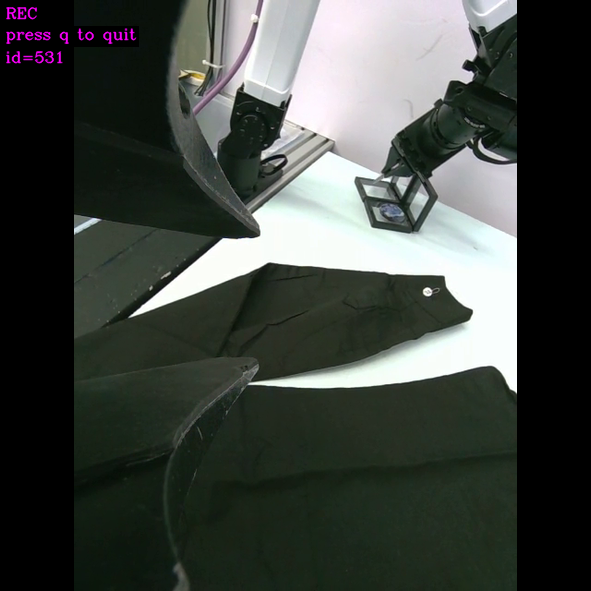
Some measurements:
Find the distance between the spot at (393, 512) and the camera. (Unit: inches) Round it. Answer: 11 inches
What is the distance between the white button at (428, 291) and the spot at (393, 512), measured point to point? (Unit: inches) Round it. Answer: 11 inches
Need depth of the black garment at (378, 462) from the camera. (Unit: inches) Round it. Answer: 12 inches
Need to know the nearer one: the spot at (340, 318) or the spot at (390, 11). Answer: the spot at (340, 318)
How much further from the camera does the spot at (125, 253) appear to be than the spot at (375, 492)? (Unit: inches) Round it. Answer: 4 inches
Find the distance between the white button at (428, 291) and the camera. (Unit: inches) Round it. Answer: 18 inches
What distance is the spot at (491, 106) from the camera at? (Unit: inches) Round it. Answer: 16 inches
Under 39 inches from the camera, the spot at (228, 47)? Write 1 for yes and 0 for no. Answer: 1
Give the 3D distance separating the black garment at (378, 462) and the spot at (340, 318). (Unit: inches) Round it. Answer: 6 inches
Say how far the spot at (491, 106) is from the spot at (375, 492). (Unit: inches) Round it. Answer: 17 inches
